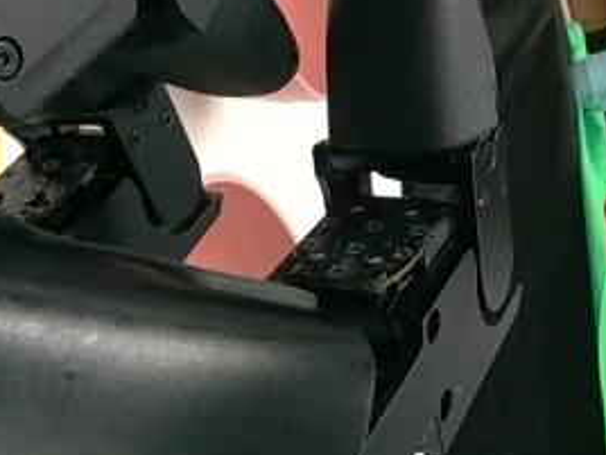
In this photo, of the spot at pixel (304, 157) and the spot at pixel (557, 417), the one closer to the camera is the spot at pixel (304, 157).
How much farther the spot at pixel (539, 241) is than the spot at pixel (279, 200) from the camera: 61 centimeters.
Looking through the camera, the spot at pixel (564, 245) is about 105 centimeters away.
